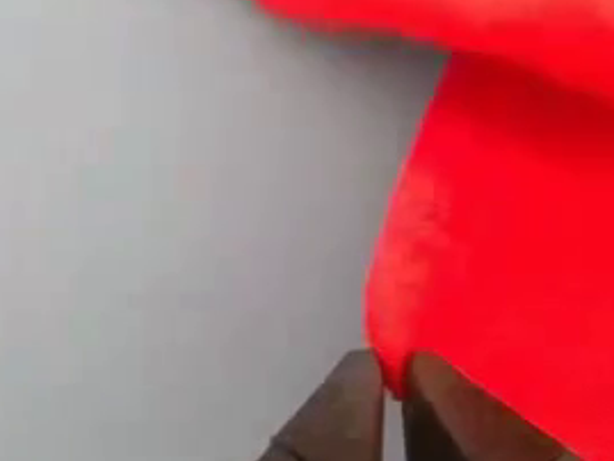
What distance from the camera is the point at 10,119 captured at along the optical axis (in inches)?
6.09

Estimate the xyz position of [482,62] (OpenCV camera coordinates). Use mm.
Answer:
(33, -31, 137)

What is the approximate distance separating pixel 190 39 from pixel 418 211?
5.7 centimetres

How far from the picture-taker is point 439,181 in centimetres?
14.0

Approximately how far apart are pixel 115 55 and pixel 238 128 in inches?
1.18

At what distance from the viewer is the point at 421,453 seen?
0.09 metres

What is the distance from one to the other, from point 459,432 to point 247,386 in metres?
0.07

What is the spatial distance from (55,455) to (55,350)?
22 millimetres

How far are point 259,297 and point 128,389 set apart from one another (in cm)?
3.3

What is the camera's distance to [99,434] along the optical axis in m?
0.15

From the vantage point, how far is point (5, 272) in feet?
0.51

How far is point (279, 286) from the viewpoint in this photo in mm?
144

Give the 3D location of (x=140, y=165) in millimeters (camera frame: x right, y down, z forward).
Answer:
(-33, -13, 150)

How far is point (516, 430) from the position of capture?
0.253ft

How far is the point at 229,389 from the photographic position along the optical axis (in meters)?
0.15

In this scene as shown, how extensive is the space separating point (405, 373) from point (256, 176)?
0.06 meters

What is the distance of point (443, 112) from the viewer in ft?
0.46

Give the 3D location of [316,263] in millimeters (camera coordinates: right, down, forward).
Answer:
(2, 7, 143)
